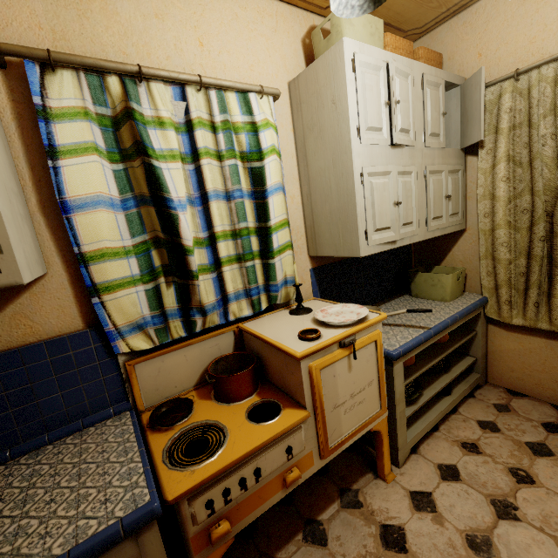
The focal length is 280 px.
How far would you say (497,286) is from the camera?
84.4 inches

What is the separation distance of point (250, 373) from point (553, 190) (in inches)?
84.5

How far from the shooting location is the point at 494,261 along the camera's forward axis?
6.93 feet

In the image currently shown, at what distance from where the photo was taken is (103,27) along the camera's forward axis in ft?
4.06

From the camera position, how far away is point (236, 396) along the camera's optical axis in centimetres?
141

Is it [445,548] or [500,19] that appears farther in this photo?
[500,19]

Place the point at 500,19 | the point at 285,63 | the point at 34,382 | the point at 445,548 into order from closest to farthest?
1. the point at 34,382
2. the point at 445,548
3. the point at 285,63
4. the point at 500,19

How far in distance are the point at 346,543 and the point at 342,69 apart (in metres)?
2.42

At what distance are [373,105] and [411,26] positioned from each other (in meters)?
1.23

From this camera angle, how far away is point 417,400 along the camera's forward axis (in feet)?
6.39

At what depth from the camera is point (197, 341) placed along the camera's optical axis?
1.54 metres

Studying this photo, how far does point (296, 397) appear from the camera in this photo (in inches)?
51.7

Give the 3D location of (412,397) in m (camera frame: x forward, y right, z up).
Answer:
(1.93, 0.92, -0.82)

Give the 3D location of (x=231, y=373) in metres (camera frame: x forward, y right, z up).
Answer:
(1.64, -0.28, -0.56)

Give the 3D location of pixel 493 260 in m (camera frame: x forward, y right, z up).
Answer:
(2.12, 1.63, 0.14)

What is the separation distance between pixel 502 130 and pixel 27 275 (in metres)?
2.72

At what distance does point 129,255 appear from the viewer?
1.34 meters

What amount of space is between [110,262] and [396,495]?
1979 millimetres

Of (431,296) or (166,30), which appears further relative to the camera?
(431,296)

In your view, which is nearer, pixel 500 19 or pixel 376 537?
pixel 376 537

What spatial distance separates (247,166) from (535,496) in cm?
240

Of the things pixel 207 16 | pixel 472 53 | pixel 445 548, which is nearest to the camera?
pixel 445 548

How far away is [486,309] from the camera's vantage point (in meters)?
2.25
